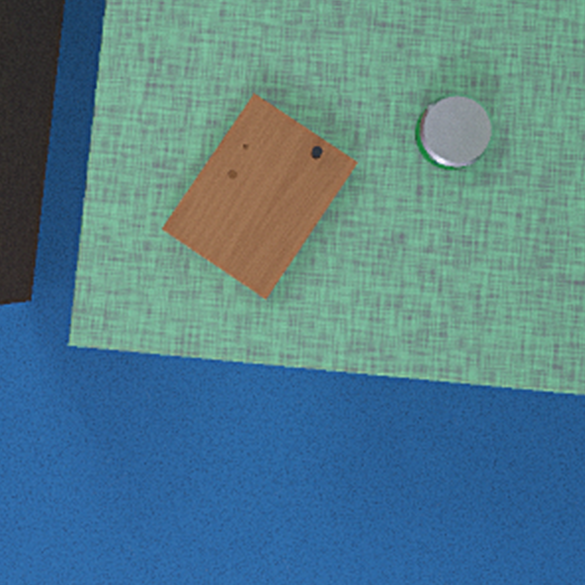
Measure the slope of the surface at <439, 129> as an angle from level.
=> 0 deg.
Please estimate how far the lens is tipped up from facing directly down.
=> 3 deg.
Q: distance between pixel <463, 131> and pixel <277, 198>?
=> 22.6 centimeters.
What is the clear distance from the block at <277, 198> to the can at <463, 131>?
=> 7.6 centimeters.
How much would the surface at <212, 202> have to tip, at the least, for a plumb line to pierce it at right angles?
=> 0 deg.
